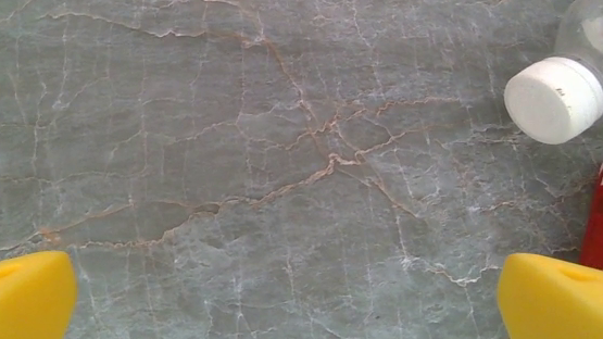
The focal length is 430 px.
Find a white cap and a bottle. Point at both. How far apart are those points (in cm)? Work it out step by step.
White cap: pixel (554, 98), depth ≈ 15.8 cm
Bottle: pixel (581, 85), depth ≈ 15.6 cm
Difference across the image ≈ 1.1 cm
Depth difference = 15.8 - 15.6 = 0.2 cm
Distance = √(difference across the image² + depth difference²) = √(1.1² + 0.2²) = 1.1 cm
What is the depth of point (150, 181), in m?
0.183
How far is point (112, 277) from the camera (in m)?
0.172
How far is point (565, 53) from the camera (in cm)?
17.5
